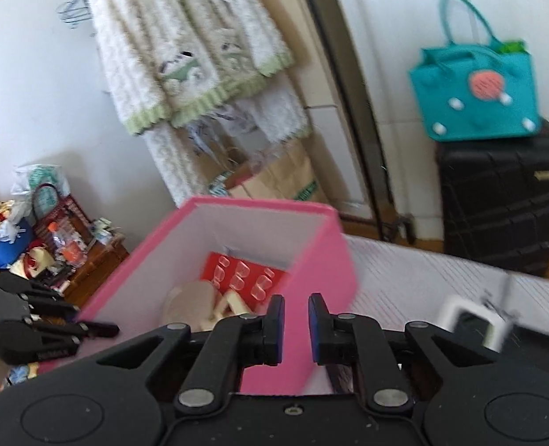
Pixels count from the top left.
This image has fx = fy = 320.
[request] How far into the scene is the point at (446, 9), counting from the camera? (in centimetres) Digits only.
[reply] 63.5
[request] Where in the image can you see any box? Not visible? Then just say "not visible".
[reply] (326, 257)
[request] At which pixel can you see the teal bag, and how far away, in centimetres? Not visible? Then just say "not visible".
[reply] (476, 94), 58.8 cm
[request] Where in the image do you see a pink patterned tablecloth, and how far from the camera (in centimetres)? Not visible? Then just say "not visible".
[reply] not visible
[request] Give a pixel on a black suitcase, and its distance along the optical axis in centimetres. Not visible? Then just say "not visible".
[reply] (503, 204), 68.3 cm
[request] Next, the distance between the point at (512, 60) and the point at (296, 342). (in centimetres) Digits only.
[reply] 71.3
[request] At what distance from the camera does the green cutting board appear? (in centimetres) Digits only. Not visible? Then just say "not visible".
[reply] not visible
